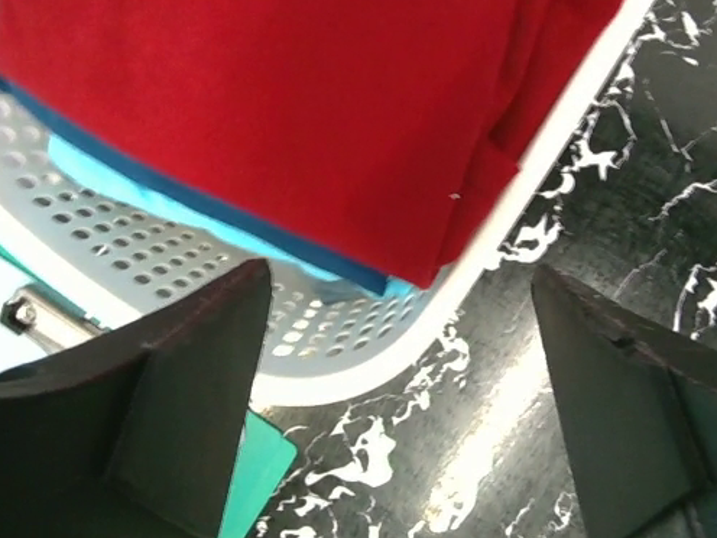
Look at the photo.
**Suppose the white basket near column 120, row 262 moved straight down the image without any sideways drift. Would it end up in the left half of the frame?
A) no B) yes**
B)

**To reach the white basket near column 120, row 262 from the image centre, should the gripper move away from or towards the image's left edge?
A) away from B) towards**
B)

